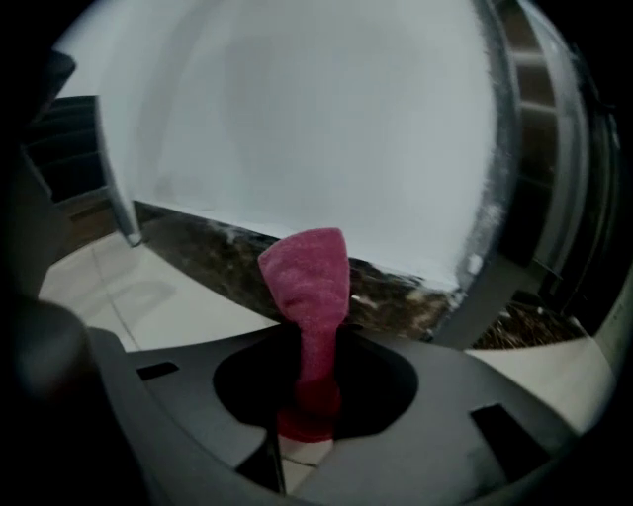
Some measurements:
Comparing how far the fuzzy pink cloth at 310,288 and pixel 273,186 are from the camera, the nearer is the fuzzy pink cloth at 310,288.
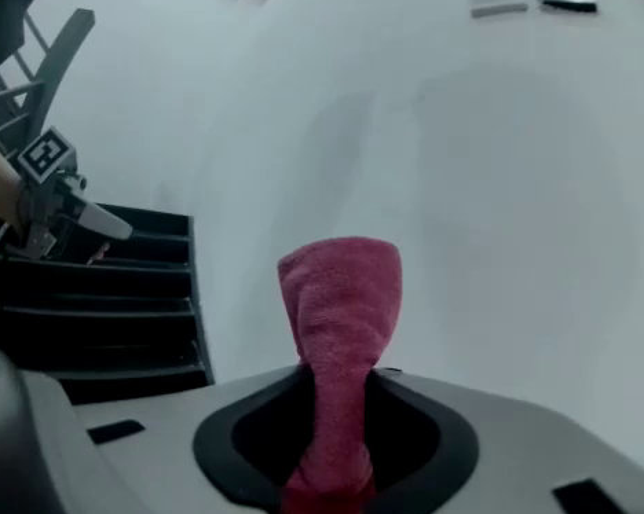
Comparing how far pixel 504,120 and pixel 365,294 are from the camera, the nearer is pixel 365,294.
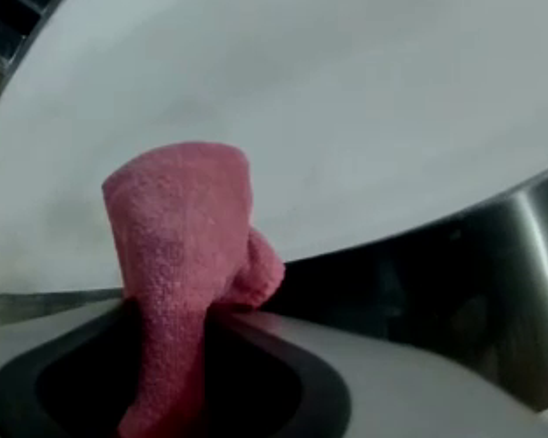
Comparing how far pixel 244,98 and the pink cloth at 179,251 are from the camera, the nearer is the pink cloth at 179,251.
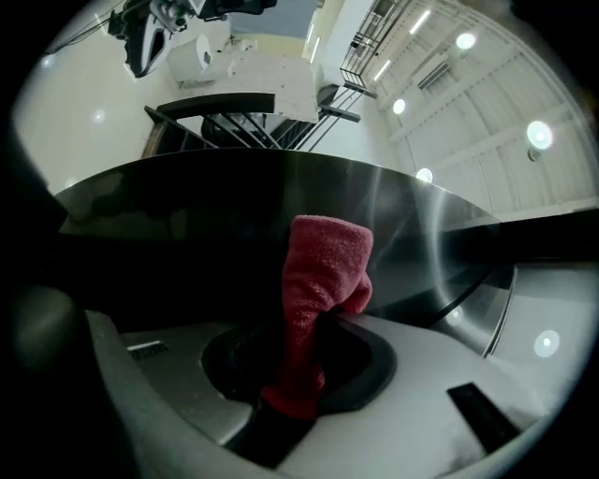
Comparing how far pixel 291,171 and the red cloth at 320,281 are from the camera, the nearer is the red cloth at 320,281.
